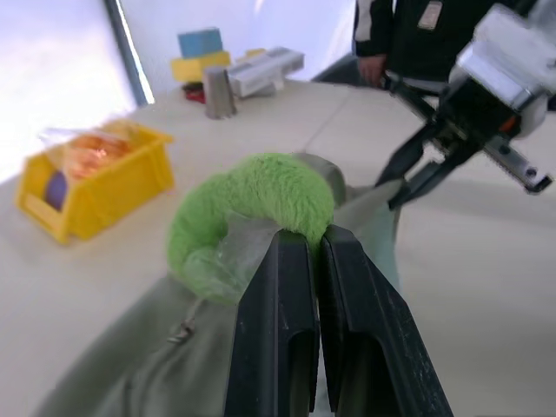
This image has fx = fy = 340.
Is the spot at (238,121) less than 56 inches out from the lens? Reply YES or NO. YES
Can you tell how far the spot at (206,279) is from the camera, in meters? 0.119 meters
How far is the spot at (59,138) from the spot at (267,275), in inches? 17.5 inches
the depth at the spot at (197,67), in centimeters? 72.4 centimeters
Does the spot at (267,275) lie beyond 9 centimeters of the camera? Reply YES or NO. NO
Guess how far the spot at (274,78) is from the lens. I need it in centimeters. 75.0 centimeters
